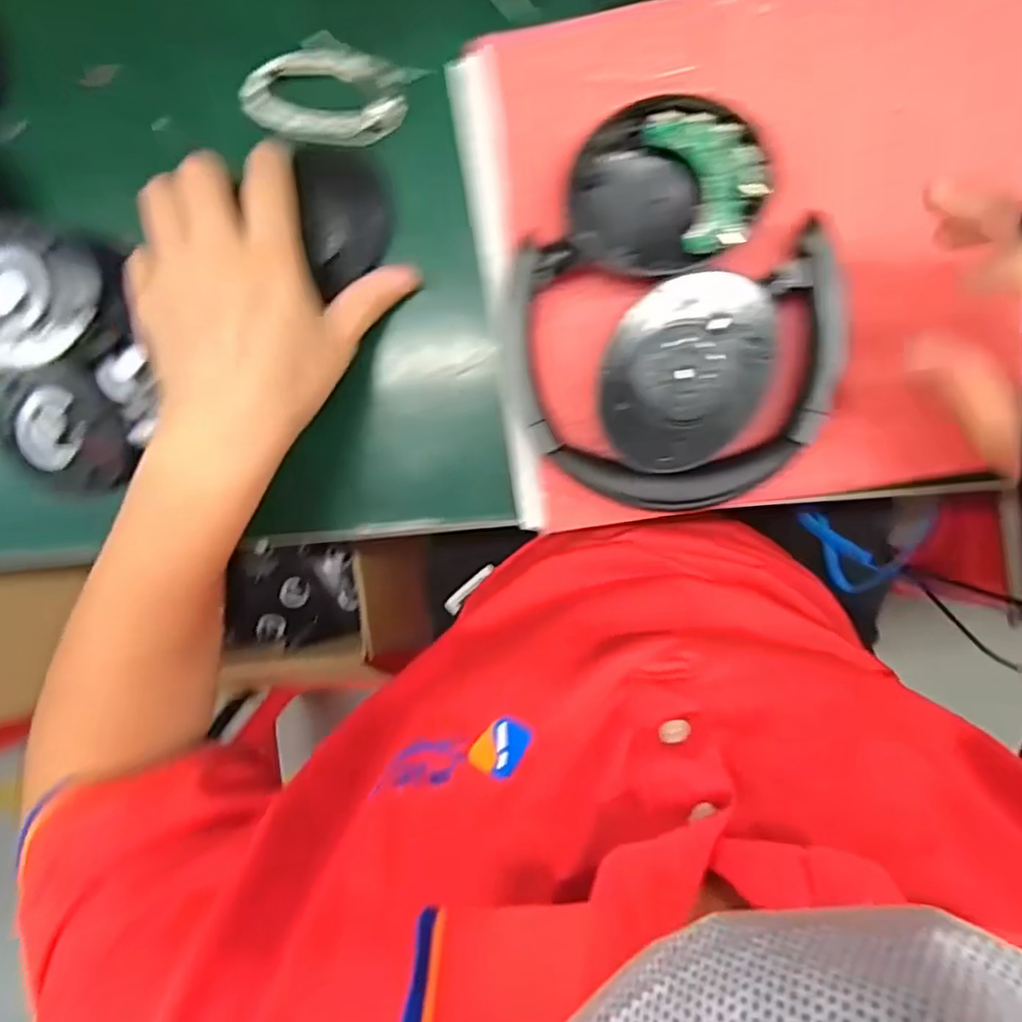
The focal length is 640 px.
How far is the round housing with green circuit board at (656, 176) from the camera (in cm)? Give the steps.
Opposite edges: (568, 187), (773, 187)
Actual size ≈ 9.1 cm
Apparent size = 773 − 568 = 205 px
Distance from the camera = focal length × actual size / apparent size = 640 × 9.1 / 205 = 28.4 cm
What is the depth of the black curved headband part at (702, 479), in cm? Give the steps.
Opposite edges: (500, 349), (847, 349)
Actual size ≈ 15.9 cm
Apparent size = 847 − 500 = 347 px
Distance from the camera = focal length × actual size / apparent size = 640 × 15.9 / 347 = 29.3 cm
